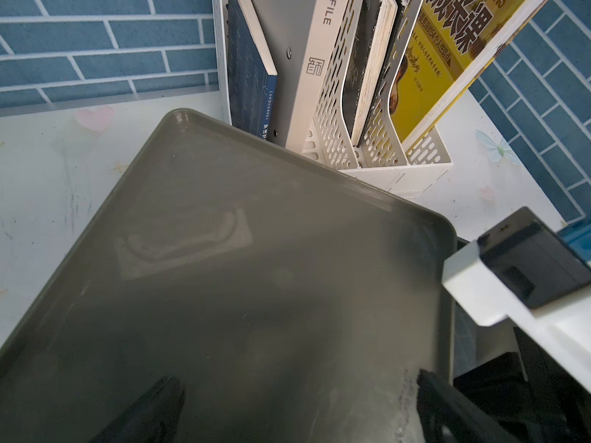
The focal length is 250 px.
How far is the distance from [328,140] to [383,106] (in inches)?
3.85

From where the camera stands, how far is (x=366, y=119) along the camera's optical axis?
16.42 inches

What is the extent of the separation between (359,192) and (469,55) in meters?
0.288

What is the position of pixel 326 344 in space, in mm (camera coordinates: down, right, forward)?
(59, 16, 123)

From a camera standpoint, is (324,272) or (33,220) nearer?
(324,272)

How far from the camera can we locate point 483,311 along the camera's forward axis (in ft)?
0.366

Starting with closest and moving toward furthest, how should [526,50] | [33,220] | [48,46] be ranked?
[33,220] → [48,46] → [526,50]

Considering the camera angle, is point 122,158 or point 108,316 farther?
point 122,158

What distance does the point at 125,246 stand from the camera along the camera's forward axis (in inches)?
4.83

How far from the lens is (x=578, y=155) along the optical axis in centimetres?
51.4

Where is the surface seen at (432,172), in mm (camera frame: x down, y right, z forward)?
(-70, 215, 389)

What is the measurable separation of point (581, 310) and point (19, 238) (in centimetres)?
50.2

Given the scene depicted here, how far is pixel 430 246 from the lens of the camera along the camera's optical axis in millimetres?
159

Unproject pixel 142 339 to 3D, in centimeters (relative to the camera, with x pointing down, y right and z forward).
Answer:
(4.9, -6.8, 10.8)

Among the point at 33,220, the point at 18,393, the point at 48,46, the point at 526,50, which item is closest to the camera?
the point at 18,393

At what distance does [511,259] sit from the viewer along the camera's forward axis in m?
0.107

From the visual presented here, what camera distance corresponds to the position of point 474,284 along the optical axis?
11.5cm

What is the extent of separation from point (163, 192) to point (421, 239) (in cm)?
15.8

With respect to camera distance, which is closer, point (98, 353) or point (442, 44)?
point (98, 353)

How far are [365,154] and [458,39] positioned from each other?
0.189m

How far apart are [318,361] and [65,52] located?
51.6cm

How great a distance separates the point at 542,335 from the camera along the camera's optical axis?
9.8 cm

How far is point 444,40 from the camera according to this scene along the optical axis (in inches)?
13.38
